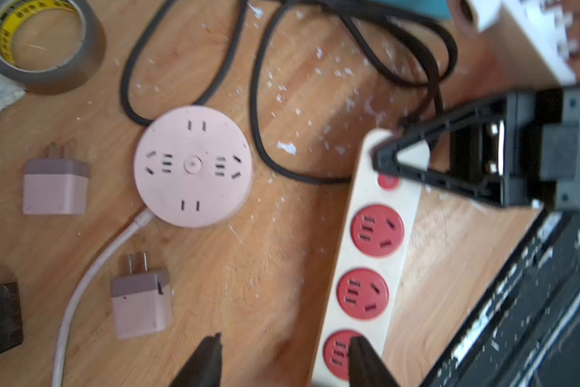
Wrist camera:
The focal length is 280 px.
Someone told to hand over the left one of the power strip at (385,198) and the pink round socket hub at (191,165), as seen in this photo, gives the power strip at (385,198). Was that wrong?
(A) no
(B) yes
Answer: (B) yes
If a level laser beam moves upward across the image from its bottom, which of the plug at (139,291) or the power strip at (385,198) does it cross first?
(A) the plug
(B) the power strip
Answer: (A) the plug
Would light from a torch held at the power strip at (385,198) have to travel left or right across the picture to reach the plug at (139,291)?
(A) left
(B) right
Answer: (A) left
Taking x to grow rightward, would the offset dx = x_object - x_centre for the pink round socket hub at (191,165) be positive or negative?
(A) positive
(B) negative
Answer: (B) negative
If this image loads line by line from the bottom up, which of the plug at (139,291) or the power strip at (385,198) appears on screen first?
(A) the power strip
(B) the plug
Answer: (B) the plug
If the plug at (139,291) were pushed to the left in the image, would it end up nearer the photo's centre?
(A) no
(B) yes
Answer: (A) no
